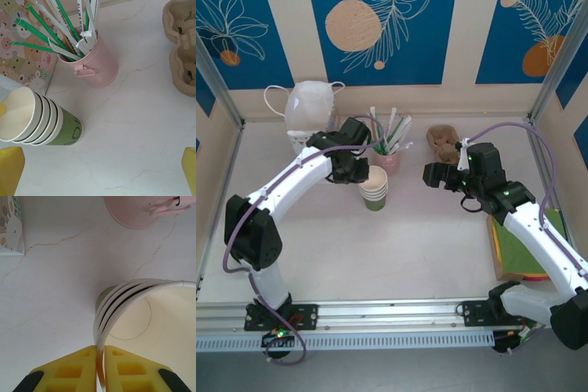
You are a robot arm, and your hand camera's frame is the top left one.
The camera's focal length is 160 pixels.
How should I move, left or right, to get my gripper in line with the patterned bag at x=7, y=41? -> left
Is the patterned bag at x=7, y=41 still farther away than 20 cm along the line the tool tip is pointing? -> yes
